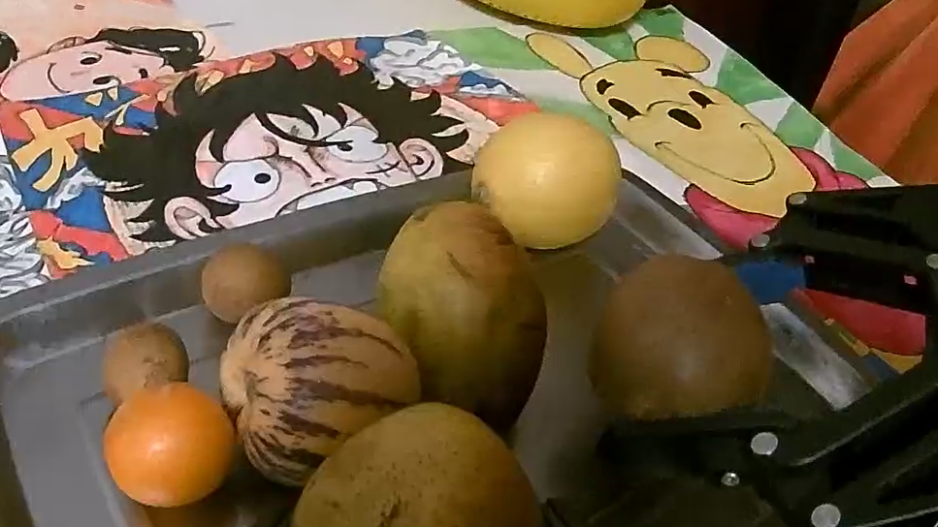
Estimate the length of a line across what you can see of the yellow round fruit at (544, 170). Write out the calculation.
Physical size ≈ 5.6 cm
Endpoints: (503, 125), (599, 230)
Apparent size = √((599 - 503)² + (230 - 125)²) = 142 px
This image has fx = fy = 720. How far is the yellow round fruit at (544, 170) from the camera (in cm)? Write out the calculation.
Depth = focal length · physical size / apparent size = 720 · 5.6 / 142 = 28.4 cm
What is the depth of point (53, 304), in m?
0.214
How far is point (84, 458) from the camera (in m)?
0.192
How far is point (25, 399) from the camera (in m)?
0.200
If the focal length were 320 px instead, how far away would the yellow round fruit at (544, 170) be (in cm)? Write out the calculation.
Depth = focal length · physical size / apparent size = 320 · 5.6 / 142 = 12.6 cm
